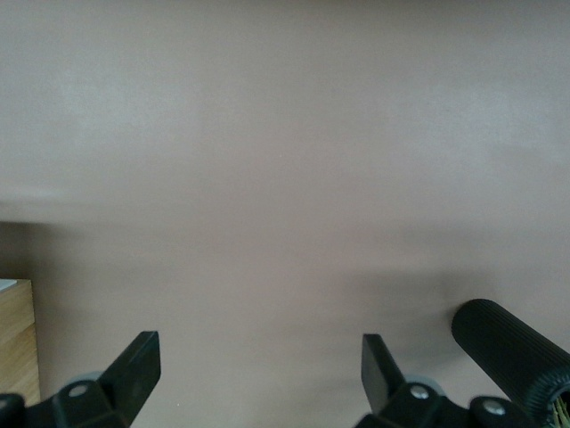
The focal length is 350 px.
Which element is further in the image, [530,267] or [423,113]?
[530,267]

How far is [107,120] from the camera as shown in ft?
1.690

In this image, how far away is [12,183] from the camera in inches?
20.77

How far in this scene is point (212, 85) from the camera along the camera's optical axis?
511mm

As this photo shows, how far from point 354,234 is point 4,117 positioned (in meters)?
0.563

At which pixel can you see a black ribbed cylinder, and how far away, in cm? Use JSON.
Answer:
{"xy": [512, 351], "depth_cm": 45.7}

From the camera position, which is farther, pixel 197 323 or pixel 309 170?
pixel 197 323

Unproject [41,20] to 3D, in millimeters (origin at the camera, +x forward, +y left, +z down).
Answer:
(488, 351, -279)

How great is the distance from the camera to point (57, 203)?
53.5cm

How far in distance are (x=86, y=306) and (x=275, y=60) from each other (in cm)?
49.7

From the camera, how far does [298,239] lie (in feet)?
1.826

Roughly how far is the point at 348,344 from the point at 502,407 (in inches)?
20.85

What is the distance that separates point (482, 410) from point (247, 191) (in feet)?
1.541

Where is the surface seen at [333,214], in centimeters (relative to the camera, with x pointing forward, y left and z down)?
(55.1, -7.4, -0.2)

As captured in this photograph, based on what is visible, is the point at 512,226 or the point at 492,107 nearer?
the point at 492,107

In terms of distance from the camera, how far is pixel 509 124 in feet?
1.749

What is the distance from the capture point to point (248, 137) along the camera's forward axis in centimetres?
52.6

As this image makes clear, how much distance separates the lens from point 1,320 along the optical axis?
0.500m
